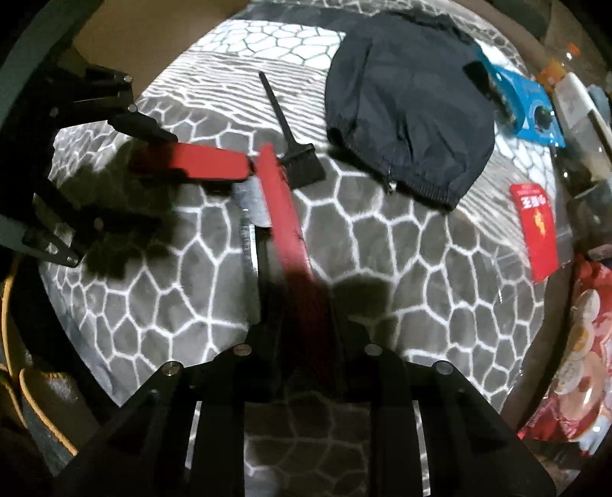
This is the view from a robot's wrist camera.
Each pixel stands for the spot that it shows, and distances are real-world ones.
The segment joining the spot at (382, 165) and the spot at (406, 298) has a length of 0.080 m.
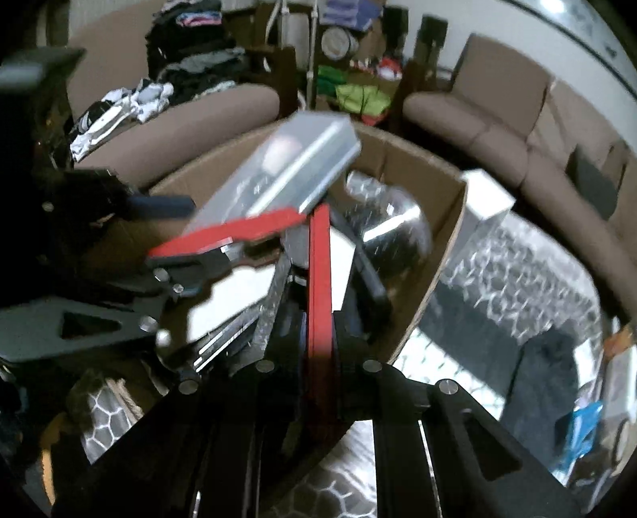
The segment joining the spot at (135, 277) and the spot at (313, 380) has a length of 0.087 m.
